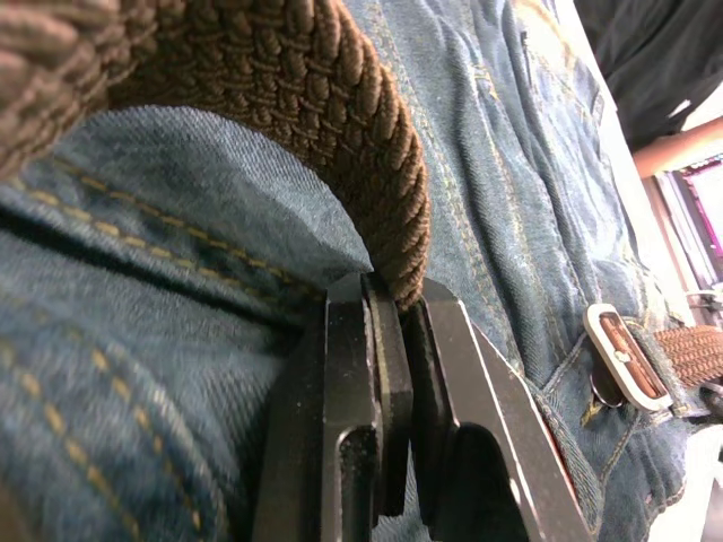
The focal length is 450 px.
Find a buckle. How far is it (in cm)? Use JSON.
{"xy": [628, 366], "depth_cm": 17.0}
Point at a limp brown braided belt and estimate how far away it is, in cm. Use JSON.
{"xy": [289, 68], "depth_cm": 6.2}
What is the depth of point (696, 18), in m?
0.792
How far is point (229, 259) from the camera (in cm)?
8.6
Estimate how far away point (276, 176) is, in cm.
10.2
